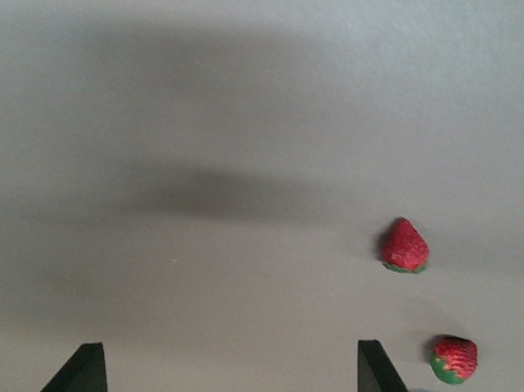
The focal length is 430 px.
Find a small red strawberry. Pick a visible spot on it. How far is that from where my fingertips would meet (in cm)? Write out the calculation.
Where the fingertips would meet: pixel (232, 347), depth ≈ 16.4 cm
Small red strawberry: pixel (406, 251), depth ≈ 29.8 cm
Ahead = object depth - fingertip depth = 29.8 - 16.4 = 13.4 cm
Right of the fingertips ≈ 11.3 cm
Down from the fingertips ≈ -1.8 cm
Distance = sqrt(ahead^2 + right^2 + down^2) = sqrt(13.4^2 + 11.3^2 + (-1.8)^2) = 17.6 cm
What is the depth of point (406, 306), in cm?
33.8
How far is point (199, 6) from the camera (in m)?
0.270
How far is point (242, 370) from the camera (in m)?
0.373
